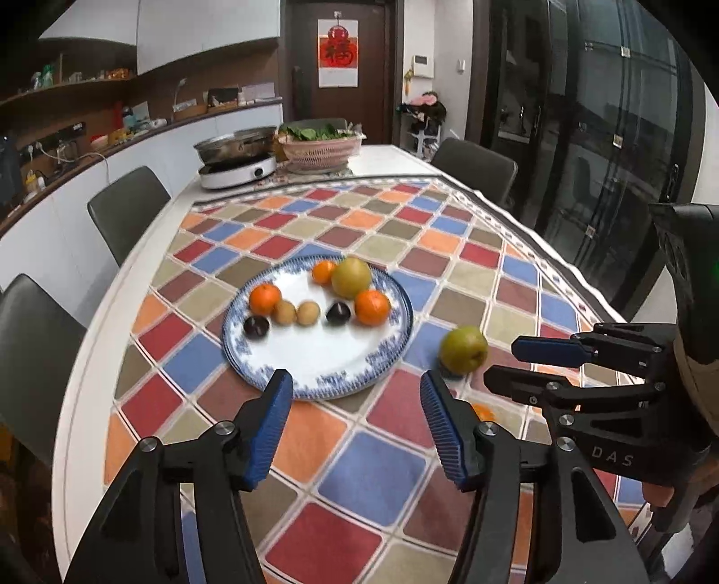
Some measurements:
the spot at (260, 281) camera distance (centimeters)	35.4
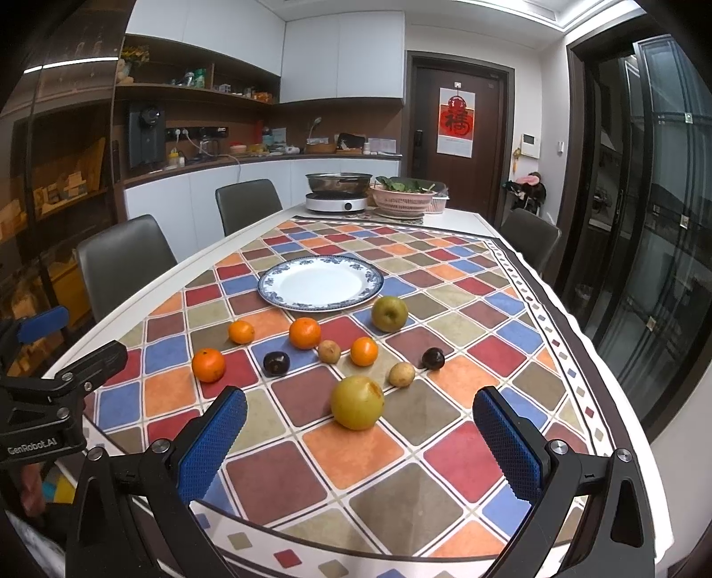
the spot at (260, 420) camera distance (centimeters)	23.6
